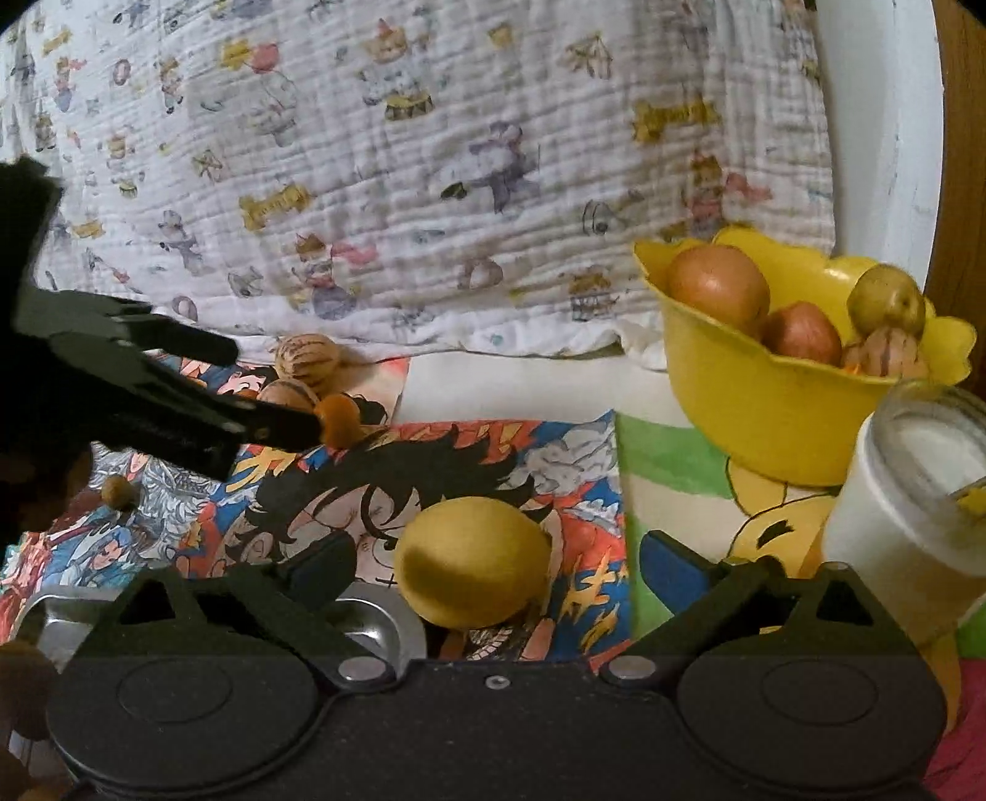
Estimate the yellow lemon-like fruit at (470, 560)'s real width, not how big it looks in the image. No need to be exact.
=> 6cm
Need depth of the metal tray at (374, 615) from the camera. No need to be exact.
=> 19cm
What's the depth to the yellow lemon-like fruit at (470, 560)? No need to be exact.
=> 17cm
